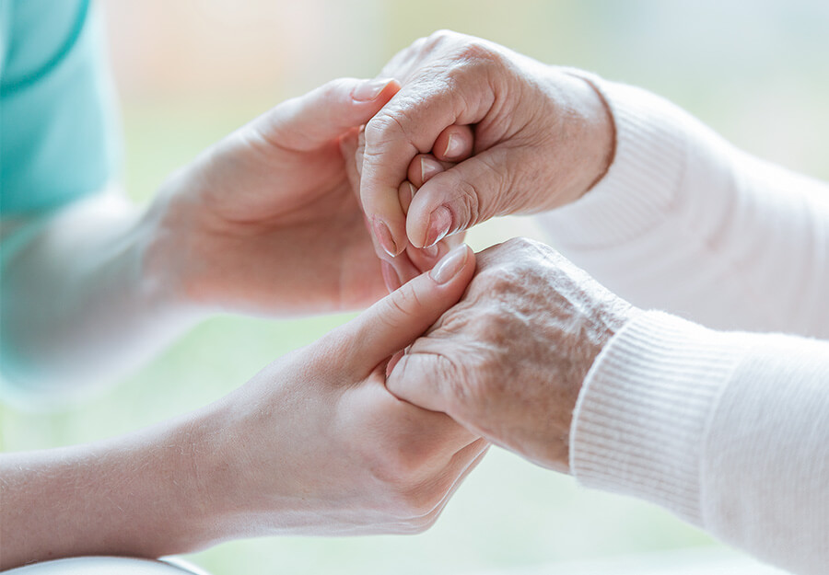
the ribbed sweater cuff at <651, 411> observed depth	0.498 m
